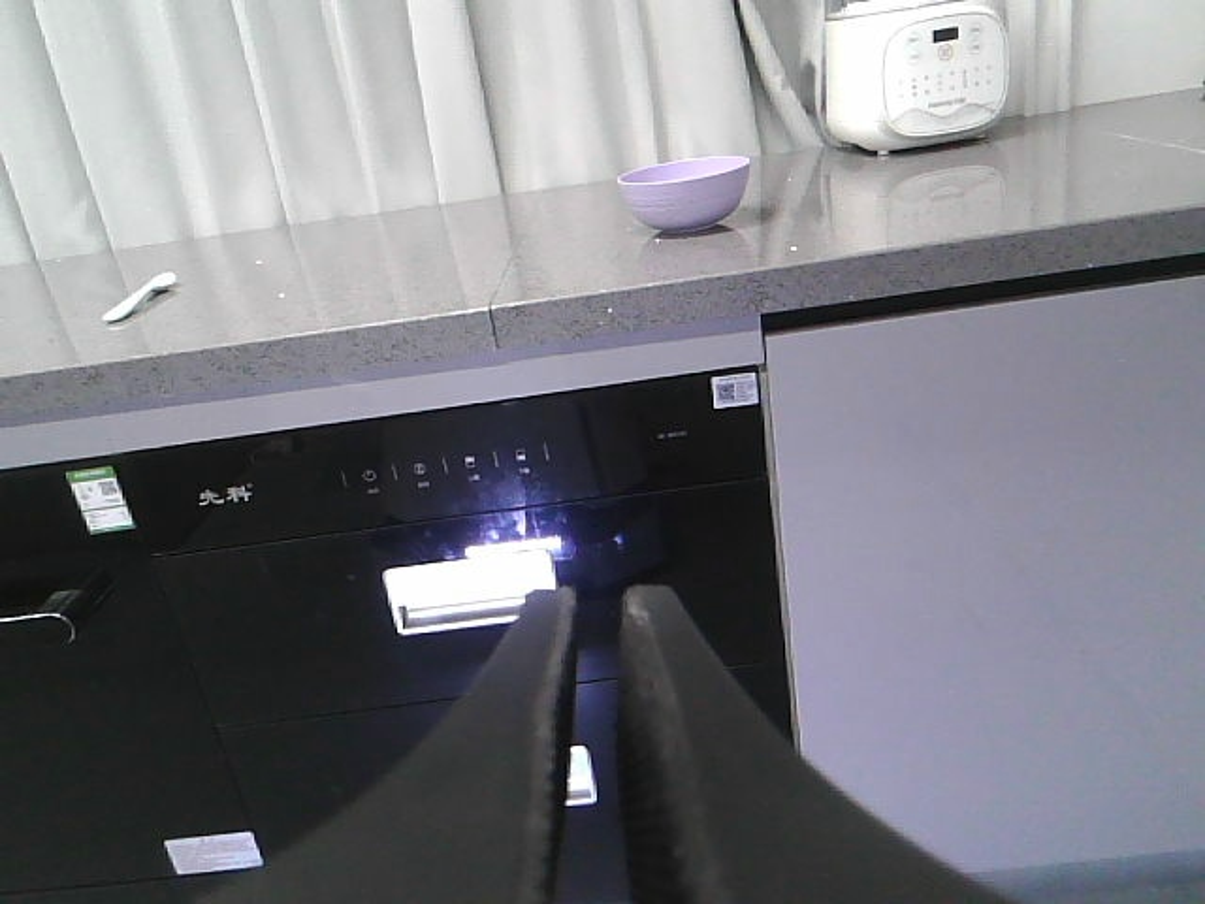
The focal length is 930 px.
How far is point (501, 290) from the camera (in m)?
0.822
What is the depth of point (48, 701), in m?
0.955
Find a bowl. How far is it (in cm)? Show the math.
Location: (680, 196)
Opposite edges: (628, 202), (744, 189)
Size in pixels = √((744 − 628)² + (202 − 189)²) = 117 px
True size ≈ 11.2 cm
Distance from the camera = focal length × true size ÷ size in pixels = 930 × 11.2 ÷ 117 = 89.0 cm
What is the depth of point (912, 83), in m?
1.104
